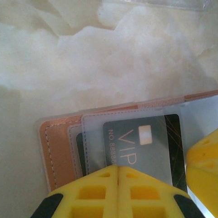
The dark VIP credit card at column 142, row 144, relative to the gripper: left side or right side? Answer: Right
